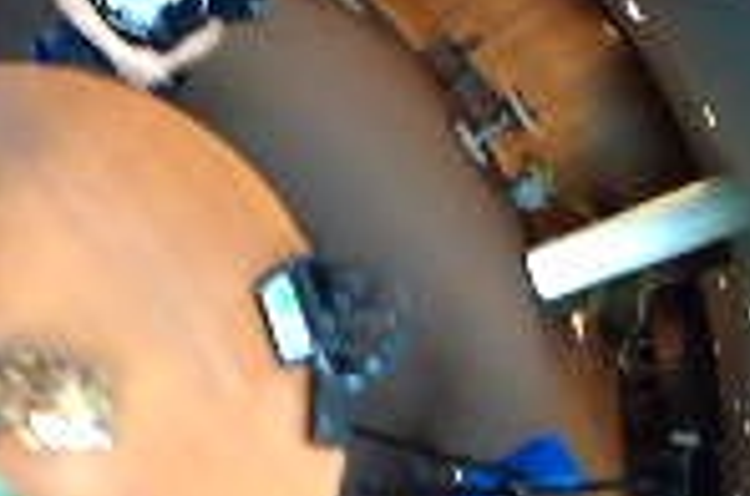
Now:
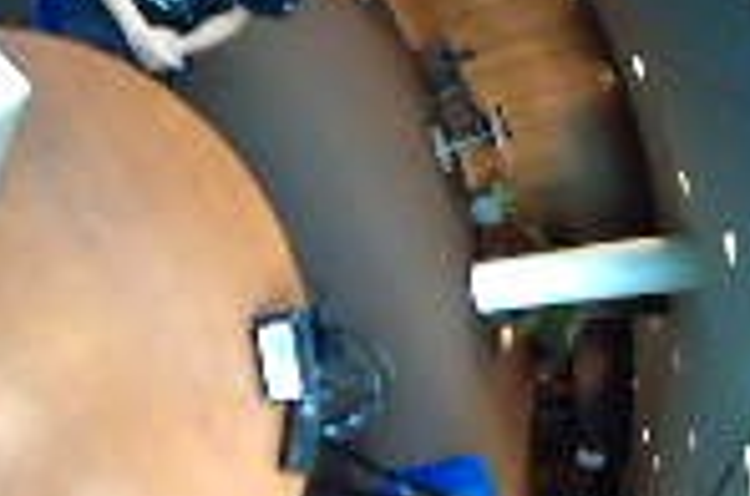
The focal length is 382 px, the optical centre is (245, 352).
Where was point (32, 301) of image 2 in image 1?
[28, 280]
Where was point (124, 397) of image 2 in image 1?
[121, 366]
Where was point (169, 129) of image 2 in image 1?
[150, 122]
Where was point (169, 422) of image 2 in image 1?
[173, 391]
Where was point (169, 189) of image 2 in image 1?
[157, 176]
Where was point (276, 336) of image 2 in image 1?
[277, 292]
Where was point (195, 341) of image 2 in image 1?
[195, 310]
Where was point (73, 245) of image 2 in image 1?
[65, 230]
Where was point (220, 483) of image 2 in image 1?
[239, 459]
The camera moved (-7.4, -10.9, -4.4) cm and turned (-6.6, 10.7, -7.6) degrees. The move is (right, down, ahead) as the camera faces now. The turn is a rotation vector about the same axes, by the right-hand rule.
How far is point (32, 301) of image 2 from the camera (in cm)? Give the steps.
Match in image 1: (28, 280)
Lens distortion: too large to triangulate
Depth by eye ≈ 38.2 cm
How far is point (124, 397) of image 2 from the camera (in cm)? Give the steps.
Match in image 1: (121, 366)
Lens distortion: small
Without the rotation = (121, 366) rotated by (6.6, -10.7, 7.6) degrees = (37, 298)
Disparity in y = 298 - 397 = -99 px
Pixels from centre = 298 - 352 = -54 px
Depth = (focal length × move down - pixels from centre × move ahead) / disparity = (382 × (-10.9) - (-54) × (-4.4)) / (-99) = (-4163.8 - 237.6) / (-99) = -4401.4 / (-99) = 44.5 cm
